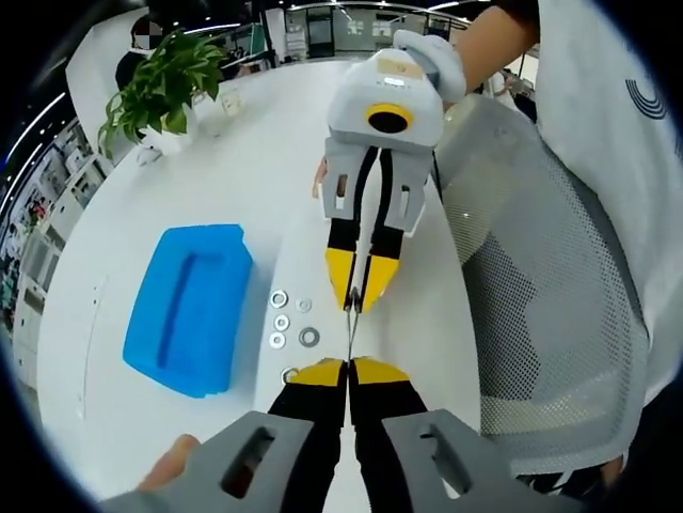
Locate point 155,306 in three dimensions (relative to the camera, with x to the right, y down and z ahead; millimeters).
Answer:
(-220, 57, 186)

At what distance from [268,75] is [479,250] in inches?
55.94

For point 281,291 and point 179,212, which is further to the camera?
point 179,212

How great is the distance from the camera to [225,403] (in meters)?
0.16

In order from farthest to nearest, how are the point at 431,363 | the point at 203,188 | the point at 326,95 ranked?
1. the point at 326,95
2. the point at 203,188
3. the point at 431,363

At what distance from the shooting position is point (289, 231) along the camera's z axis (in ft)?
0.89

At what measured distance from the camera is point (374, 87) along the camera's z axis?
93 millimetres

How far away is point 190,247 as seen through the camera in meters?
0.24

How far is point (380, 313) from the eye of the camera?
21.1 cm

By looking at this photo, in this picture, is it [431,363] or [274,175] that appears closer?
[431,363]

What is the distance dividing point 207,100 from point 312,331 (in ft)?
4.06

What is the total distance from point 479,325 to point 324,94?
28.94 inches

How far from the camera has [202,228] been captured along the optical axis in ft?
0.69

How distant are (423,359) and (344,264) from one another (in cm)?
11.6

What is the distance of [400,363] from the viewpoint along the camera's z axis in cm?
18.3

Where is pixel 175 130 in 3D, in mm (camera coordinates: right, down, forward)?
(-401, -297, 354)

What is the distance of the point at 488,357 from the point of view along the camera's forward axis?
20.9 cm
